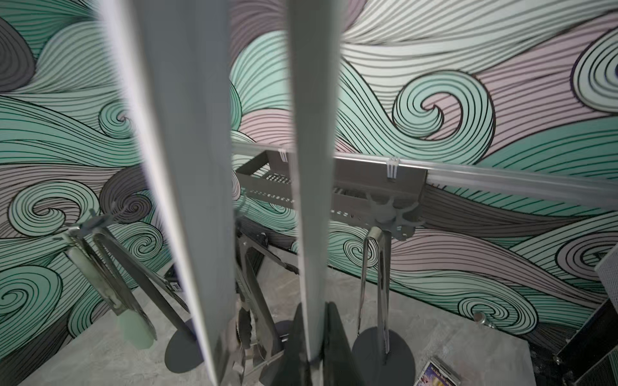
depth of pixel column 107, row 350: 59.3 cm
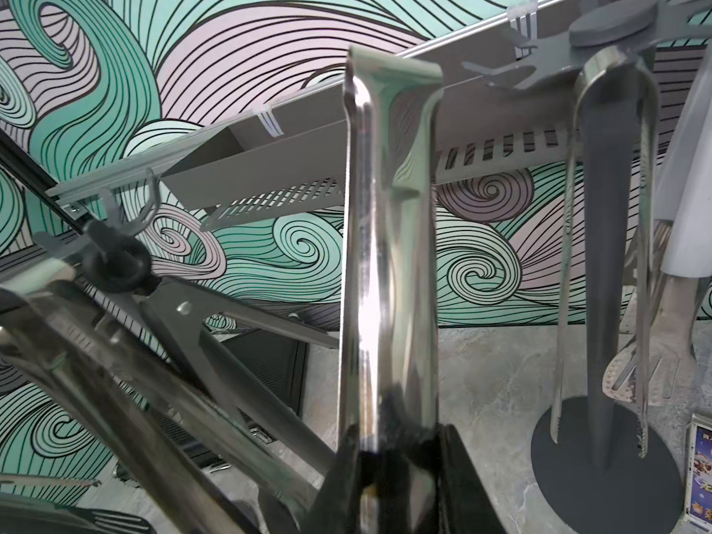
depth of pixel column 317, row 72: 36.4 cm
